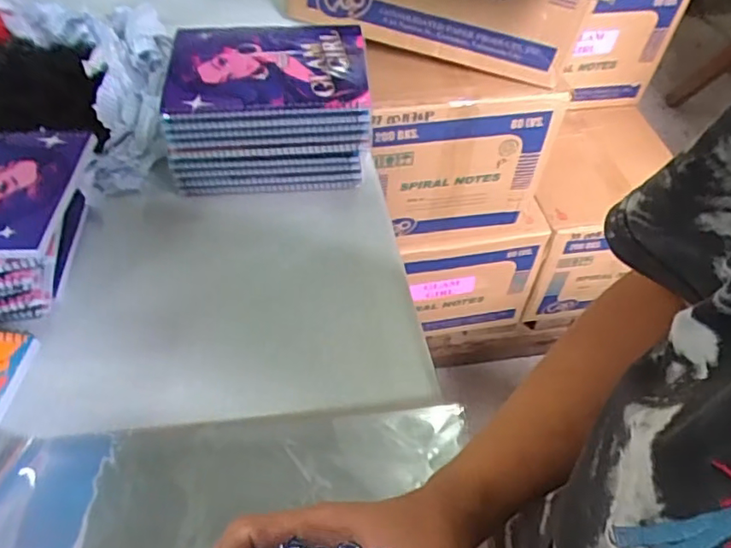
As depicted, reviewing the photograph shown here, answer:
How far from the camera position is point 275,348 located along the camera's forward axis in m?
0.501

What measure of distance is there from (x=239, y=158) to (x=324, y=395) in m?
0.258

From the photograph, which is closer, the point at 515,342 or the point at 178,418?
the point at 178,418

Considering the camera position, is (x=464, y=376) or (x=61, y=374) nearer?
(x=61, y=374)

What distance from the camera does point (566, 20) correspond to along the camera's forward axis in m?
0.750

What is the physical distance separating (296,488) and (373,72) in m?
0.651

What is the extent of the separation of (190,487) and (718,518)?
0.351 meters

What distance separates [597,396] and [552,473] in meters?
0.047

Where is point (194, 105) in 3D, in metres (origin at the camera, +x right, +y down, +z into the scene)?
(-0.162, -0.159, 0.538)

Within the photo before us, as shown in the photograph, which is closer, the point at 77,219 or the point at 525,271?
the point at 77,219

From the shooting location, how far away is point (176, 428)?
0.449 metres

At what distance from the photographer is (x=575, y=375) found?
31.2cm

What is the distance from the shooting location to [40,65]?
62.2cm

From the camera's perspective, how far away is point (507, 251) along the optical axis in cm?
107.9

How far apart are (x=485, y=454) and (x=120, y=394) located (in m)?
0.317

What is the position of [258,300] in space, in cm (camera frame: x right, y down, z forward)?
(-10.0, 2.4, 53.3)

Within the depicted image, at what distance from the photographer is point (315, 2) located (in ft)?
2.784

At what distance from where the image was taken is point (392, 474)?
425mm

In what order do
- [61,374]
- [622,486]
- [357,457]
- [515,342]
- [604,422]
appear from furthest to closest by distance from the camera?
[515,342]
[61,374]
[357,457]
[604,422]
[622,486]

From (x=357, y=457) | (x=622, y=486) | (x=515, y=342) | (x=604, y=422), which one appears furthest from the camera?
(x=515, y=342)

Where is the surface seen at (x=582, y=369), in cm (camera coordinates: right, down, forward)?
(11.9, 5.2, 31.2)

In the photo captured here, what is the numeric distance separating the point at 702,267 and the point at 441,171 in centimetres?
65.5

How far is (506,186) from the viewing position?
37.38 inches
